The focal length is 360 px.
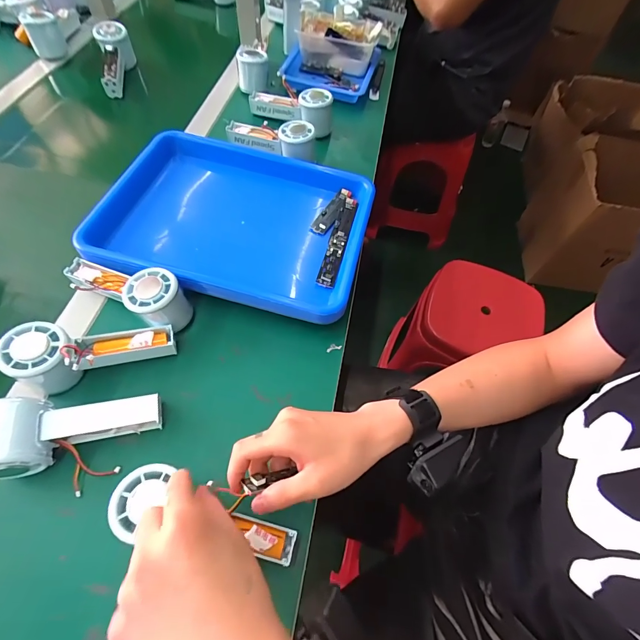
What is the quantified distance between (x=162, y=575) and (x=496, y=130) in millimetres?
2253

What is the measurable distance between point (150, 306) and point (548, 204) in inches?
58.28

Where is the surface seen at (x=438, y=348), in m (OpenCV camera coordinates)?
(0.274, 0.067, 0.819)

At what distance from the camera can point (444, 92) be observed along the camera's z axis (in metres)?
1.015

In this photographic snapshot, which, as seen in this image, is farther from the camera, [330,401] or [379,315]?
[379,315]

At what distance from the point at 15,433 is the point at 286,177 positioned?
1.468ft

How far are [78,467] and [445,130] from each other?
1261 millimetres

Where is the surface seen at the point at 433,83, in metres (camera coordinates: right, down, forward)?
(0.321, -0.664, 1.003)

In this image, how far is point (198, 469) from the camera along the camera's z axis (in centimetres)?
36.2

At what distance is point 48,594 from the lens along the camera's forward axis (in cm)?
29.9

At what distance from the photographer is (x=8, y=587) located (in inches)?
11.83

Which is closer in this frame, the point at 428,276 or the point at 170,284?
the point at 170,284

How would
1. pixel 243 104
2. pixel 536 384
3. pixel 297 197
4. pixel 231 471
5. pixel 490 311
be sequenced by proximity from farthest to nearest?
pixel 490 311, pixel 243 104, pixel 297 197, pixel 536 384, pixel 231 471

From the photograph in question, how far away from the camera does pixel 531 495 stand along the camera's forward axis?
35.7 centimetres

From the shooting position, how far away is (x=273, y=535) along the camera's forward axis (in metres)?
0.305

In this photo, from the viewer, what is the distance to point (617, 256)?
126.9 centimetres

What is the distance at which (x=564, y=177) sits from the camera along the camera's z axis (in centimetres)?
126.8

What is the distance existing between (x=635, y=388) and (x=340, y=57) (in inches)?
31.08

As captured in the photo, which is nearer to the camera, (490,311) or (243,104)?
(243,104)

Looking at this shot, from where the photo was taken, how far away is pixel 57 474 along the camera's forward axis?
339 mm

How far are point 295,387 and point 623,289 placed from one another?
1.073ft

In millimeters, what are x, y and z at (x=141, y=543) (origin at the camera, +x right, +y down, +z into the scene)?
(-108, 136, 215)

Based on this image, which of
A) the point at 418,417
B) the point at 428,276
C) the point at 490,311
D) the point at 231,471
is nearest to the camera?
the point at 231,471
